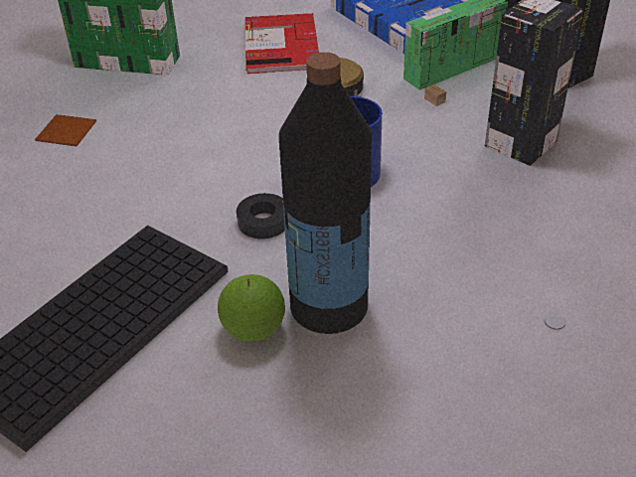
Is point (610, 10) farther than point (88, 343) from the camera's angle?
Yes

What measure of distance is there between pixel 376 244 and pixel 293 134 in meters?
0.289

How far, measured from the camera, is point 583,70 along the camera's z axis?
1.260 meters

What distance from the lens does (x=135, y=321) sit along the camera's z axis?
35.69 inches

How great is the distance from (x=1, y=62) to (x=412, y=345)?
0.877 m

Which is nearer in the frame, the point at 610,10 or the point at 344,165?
the point at 344,165

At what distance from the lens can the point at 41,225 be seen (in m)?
1.057

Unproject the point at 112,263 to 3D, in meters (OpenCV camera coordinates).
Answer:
(-0.240, 0.030, 0.975)

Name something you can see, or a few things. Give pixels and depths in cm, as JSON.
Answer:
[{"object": "bottle", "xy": [326, 201], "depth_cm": 78.4}, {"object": "coin", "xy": [555, 321], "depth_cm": 91.1}]

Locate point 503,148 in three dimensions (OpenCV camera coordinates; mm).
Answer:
(253, -123, 1136)

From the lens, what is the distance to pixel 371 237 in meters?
1.024

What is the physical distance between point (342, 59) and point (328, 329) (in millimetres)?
528

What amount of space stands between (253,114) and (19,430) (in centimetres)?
59.5

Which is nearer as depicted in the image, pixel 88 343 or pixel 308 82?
pixel 308 82

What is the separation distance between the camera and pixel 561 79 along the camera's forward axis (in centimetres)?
107.4

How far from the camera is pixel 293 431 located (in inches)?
32.10

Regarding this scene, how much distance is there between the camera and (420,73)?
4.099ft

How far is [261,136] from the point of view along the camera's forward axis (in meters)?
1.189
